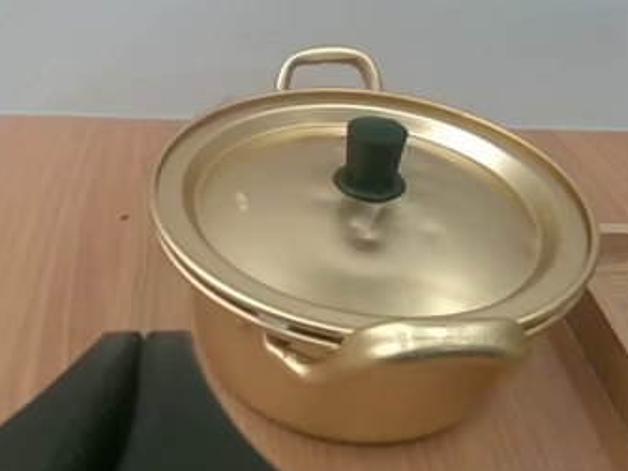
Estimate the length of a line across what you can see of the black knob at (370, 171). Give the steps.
True size ≈ 3.2 cm
Endpoints: (369, 201), (372, 117)
Size in the image = √((372 - 369)² + (201 - 117)²) = 84 px
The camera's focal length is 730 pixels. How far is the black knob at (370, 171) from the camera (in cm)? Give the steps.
Depth = focal length × true size / size in the image = 730 × 3.2 / 84 = 27.8 cm
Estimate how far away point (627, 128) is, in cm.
50.2
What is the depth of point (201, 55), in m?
0.470
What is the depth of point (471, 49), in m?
0.470
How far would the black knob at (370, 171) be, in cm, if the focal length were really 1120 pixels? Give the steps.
Depth = focal length × true size / size in the image = 1120 × 3.2 / 84 = 42.7 cm
